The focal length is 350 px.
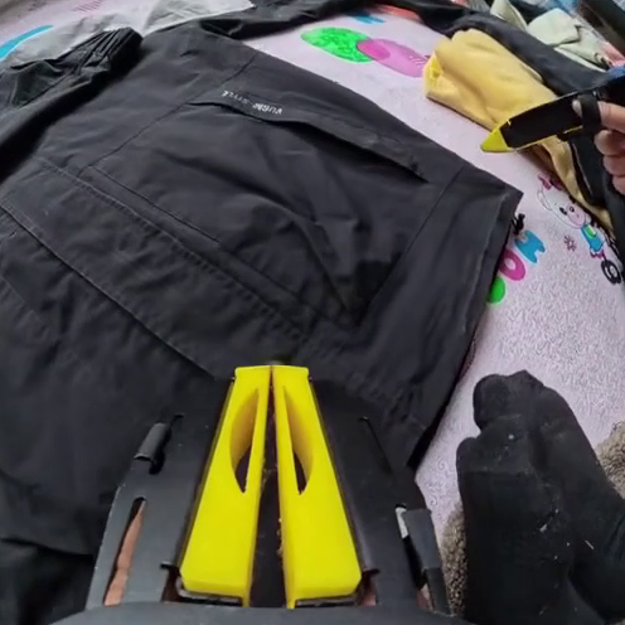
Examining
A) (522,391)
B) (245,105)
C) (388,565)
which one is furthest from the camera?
(245,105)

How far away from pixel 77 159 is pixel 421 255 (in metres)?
0.314

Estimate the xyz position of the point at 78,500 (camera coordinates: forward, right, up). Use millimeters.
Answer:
(147, -127, -100)

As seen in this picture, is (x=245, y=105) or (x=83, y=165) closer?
(x=83, y=165)

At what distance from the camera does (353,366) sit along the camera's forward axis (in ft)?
0.748

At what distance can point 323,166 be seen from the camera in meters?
0.307

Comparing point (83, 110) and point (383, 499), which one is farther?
point (83, 110)

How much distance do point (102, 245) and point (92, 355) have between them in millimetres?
86

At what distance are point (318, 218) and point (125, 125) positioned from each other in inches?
8.57

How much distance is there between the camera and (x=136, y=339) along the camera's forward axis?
0.691 feet

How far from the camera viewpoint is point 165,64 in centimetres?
35.0

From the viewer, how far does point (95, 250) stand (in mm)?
230

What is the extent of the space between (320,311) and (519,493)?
161 millimetres

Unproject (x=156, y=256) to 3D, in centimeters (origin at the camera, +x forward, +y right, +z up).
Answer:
(23.5, -10.8, 4.2)

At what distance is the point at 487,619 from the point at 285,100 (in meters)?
0.461

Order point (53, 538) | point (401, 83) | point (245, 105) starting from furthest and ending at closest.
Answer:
point (401, 83)
point (245, 105)
point (53, 538)

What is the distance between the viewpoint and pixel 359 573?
57 mm

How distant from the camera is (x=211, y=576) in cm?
5.2

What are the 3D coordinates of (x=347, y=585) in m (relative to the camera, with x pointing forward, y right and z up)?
(0.054, 0.008, -0.051)

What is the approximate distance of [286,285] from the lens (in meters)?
0.241

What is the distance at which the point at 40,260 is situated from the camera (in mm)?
220

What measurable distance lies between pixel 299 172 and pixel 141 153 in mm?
139

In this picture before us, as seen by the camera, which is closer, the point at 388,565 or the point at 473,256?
the point at 388,565
